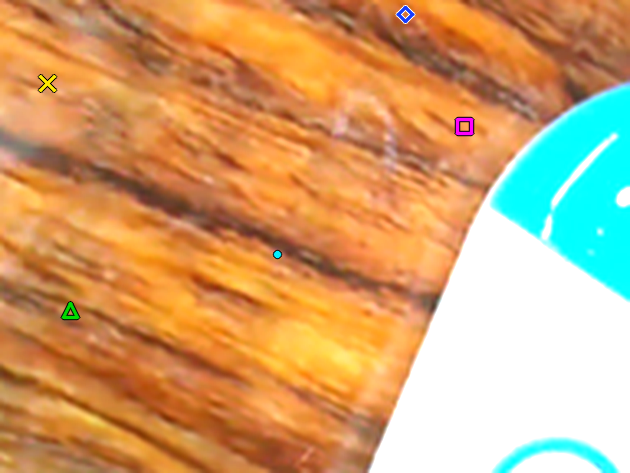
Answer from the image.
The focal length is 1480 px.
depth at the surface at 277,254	0.28m
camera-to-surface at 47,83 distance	0.27m
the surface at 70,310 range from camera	0.27m
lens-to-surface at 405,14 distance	0.27m
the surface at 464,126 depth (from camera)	0.28m
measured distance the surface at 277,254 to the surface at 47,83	0.05m
